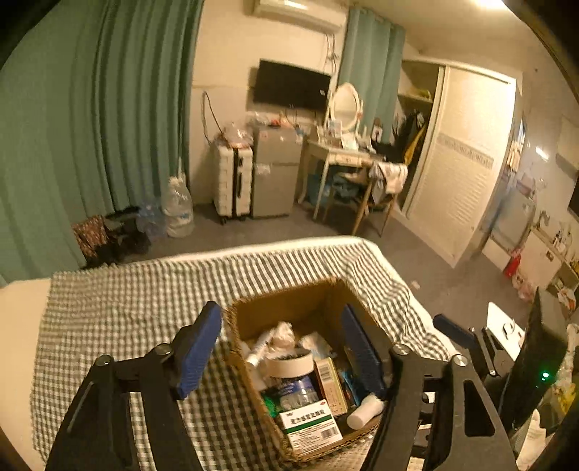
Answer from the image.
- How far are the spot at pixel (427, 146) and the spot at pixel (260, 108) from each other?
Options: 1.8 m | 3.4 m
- 1.8 m
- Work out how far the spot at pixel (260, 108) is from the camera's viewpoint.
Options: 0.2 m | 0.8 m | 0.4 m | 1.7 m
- 1.7 m
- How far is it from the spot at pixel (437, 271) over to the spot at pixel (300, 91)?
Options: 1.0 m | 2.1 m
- 2.1 m
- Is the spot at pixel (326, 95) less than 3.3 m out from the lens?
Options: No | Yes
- Yes
